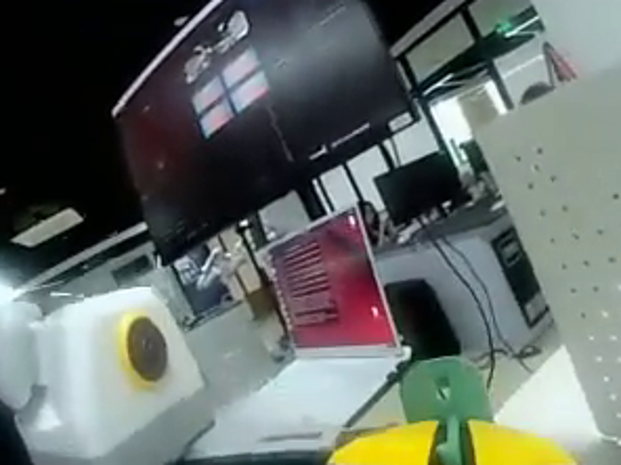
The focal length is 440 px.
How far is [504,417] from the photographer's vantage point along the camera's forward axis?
538 mm

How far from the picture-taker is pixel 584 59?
2183 mm

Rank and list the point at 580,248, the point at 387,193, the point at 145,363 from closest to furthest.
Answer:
the point at 145,363 → the point at 580,248 → the point at 387,193

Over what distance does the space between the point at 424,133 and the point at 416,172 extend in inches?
81.14

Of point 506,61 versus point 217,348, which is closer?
point 506,61

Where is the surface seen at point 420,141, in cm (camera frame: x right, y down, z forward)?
(124.6, -105.4, 491.1)

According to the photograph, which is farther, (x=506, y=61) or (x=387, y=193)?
(x=506, y=61)

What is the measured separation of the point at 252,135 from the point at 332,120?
0.480 feet

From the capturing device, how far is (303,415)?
2.159ft

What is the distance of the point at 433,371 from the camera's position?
12.8 cm

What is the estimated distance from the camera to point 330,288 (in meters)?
0.77

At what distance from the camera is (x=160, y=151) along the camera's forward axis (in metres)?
0.81

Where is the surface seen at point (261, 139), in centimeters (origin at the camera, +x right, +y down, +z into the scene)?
(-8.0, -14.0, 67.1)

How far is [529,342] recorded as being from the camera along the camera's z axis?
2176 millimetres

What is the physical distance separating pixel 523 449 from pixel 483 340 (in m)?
2.59

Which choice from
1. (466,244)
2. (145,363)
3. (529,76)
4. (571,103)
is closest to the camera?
(145,363)

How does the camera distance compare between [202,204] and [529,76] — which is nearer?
[202,204]

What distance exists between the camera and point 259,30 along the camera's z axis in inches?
24.80

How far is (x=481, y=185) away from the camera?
3095mm

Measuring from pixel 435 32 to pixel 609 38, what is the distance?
7.459 ft

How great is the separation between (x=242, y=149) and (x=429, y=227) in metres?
2.39

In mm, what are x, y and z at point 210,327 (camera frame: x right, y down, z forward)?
(-1067, 965, 4460)

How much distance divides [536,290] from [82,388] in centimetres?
248.0
